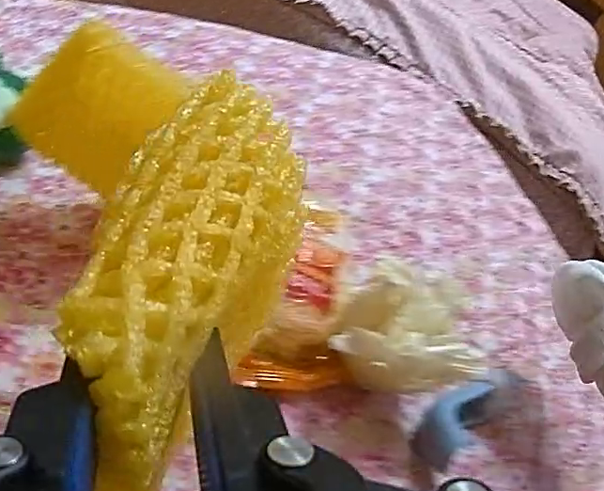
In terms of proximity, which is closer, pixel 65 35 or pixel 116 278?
pixel 116 278

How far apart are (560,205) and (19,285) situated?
2.551ft

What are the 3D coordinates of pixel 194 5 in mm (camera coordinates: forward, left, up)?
(861, 160, 385)

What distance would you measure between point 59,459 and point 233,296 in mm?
46

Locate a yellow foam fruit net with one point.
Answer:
(190,222)

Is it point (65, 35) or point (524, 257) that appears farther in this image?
point (524, 257)

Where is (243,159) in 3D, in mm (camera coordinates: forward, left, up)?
(120, 12, 18)

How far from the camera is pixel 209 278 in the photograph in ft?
0.331

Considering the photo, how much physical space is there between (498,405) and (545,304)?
0.384 feet

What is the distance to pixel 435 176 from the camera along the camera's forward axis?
367 mm

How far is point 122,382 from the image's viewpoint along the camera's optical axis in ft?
0.279

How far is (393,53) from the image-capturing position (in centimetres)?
80.5

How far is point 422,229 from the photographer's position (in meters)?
0.317

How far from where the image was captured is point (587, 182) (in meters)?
0.775

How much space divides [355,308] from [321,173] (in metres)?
0.117

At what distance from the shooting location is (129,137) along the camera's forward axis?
173 mm

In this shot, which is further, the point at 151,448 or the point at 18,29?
the point at 18,29

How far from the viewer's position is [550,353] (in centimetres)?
30.5
